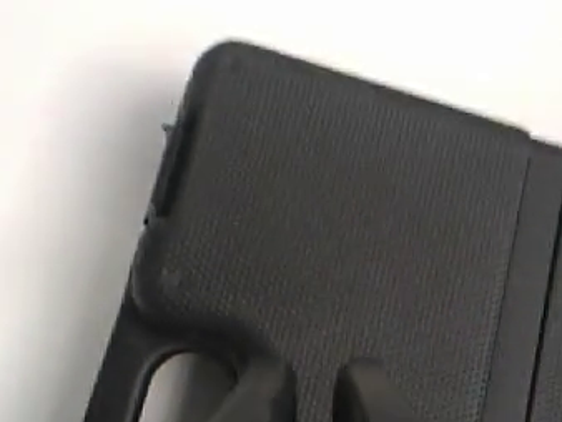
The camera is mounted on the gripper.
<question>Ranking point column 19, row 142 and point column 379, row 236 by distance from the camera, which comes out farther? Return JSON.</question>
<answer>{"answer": "point column 19, row 142"}</answer>
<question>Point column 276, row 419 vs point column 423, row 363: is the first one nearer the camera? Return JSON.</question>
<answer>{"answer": true}</answer>
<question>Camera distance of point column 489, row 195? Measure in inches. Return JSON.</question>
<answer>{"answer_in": 9}</answer>
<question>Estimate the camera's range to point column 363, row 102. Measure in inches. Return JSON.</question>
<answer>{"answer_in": 9}</answer>
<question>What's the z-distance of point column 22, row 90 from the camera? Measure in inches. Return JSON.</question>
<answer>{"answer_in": 11}</answer>
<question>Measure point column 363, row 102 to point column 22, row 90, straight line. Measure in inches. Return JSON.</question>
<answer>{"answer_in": 5}</answer>
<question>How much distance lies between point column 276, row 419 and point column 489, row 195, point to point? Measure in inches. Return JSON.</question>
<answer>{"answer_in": 6}</answer>
